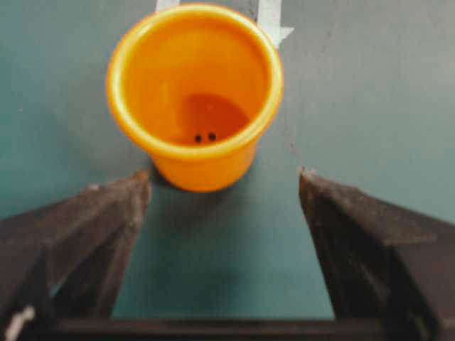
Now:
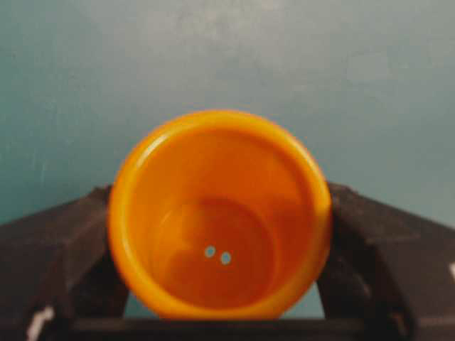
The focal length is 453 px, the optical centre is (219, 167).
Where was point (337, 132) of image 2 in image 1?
out of view
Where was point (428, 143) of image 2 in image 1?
out of view
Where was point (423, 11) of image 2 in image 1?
out of view
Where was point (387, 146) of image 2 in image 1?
out of view
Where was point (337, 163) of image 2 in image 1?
out of view
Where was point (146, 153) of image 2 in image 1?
moved
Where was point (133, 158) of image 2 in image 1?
moved
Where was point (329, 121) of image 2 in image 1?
out of view
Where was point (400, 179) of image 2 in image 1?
out of view
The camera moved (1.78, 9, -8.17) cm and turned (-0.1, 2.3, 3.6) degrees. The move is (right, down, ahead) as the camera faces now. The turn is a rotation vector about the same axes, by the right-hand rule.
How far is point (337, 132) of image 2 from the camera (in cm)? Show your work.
Same point in image 1: out of view, so can't triangulate
Depth by eye ~ 22.9 cm
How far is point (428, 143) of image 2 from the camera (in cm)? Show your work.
Same point in image 1: out of view, so can't triangulate
Depth by eye ~ 22.7 cm
